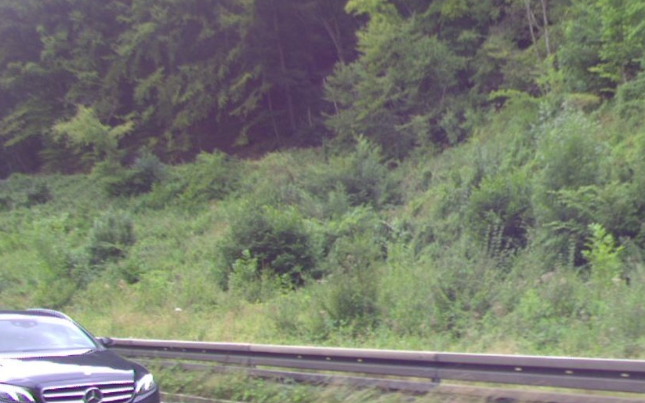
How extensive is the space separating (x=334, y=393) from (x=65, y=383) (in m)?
3.25

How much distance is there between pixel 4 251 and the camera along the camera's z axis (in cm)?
8418

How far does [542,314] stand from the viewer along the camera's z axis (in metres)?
16.0

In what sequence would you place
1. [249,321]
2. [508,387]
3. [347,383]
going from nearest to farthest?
[508,387] → [347,383] → [249,321]

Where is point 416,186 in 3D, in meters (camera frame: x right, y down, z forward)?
(6.54, -1.05, 54.30)

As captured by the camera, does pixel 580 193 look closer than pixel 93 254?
Yes

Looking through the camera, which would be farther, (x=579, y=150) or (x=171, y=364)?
(x=579, y=150)

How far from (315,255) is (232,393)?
30.7m

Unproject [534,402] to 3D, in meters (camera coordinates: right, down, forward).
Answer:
(2.14, 1.99, 7.65)

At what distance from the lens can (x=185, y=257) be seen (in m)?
54.5

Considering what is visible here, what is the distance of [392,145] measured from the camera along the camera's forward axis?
70.5 metres

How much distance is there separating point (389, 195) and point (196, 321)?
36012mm

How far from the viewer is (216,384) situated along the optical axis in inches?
469

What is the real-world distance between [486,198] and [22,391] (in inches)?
931

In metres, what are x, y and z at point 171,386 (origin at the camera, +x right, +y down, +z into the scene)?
(-2.36, 2.88, 12.95)

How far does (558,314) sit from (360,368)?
16.9ft

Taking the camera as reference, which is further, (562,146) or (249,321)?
(562,146)

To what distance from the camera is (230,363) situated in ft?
40.9

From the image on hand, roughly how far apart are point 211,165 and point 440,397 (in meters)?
76.9

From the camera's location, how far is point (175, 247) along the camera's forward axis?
189 ft

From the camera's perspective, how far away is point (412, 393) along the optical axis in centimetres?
912

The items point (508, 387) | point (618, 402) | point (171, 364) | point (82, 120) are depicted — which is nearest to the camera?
point (618, 402)

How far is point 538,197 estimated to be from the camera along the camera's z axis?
31938 mm
